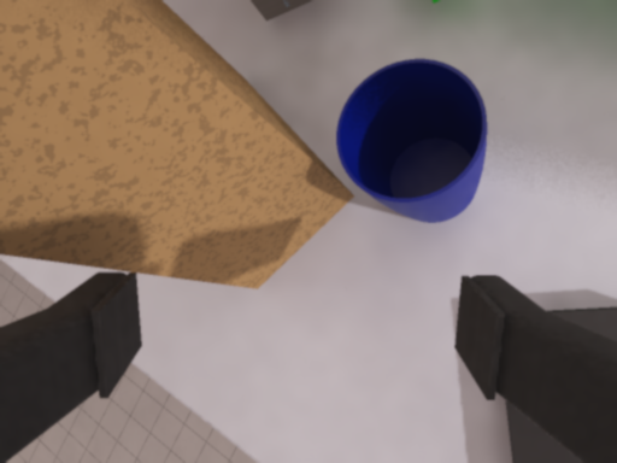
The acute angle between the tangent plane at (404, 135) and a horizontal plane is 84°.
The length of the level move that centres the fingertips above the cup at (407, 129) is 6.3 cm.
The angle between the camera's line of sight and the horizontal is 67°.
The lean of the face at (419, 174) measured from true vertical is 90°.
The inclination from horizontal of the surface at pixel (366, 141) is 86°.
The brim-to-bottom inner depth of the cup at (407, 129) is 5.9 cm.
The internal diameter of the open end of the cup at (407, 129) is 4.5 cm.
